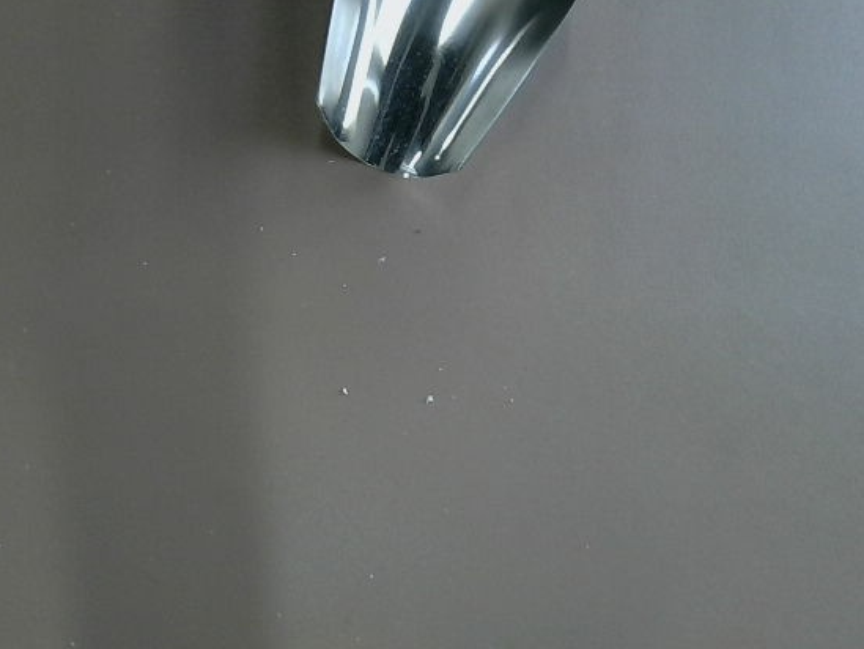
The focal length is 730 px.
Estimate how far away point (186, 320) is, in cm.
33.0
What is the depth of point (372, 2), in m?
0.30
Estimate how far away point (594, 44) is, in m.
0.33
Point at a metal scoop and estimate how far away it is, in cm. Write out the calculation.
Pixel: (460, 25)
Edges: (332, 3), (544, 44)
Size in pixels = √((544 − 332)² + (44 − 3)²) = 216 px
Real size ≈ 9.0 cm
Distance from the camera = focal length × real size / size in pixels = 730 × 9.0 / 216 = 30.4 cm
